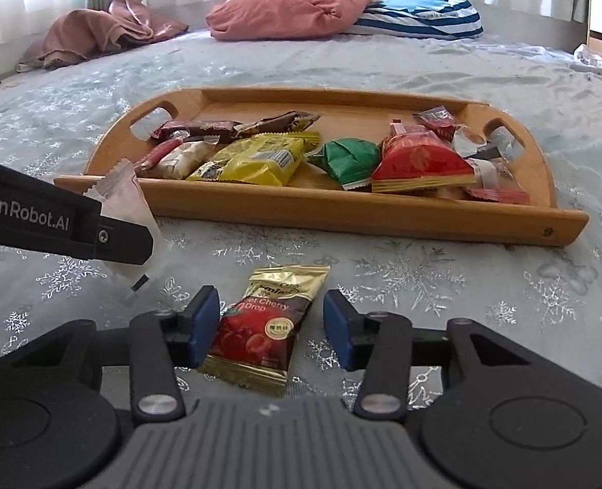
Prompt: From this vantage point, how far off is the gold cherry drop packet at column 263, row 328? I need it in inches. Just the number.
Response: 5.2

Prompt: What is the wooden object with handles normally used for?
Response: It is a tray, normally used for carrying or serving food and drinks.

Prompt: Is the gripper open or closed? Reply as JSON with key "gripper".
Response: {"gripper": "open"}

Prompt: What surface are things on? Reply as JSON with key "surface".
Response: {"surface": "grey cloth with a snowflake pattern"}

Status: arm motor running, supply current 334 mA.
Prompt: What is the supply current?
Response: The supply current is 334 mA.

